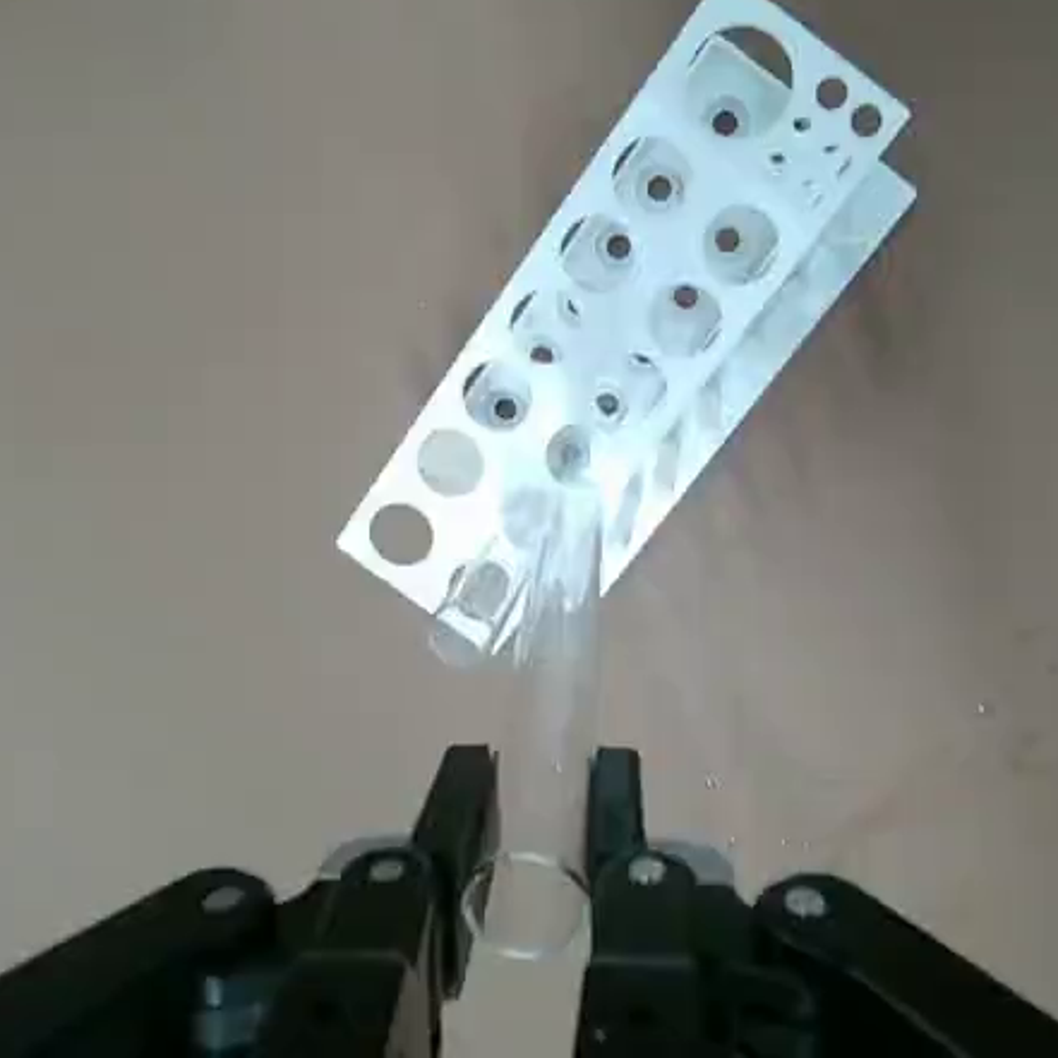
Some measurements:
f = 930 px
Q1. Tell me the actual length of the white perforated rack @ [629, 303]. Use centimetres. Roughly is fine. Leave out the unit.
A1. 22

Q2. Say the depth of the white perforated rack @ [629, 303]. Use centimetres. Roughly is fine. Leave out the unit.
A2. 29

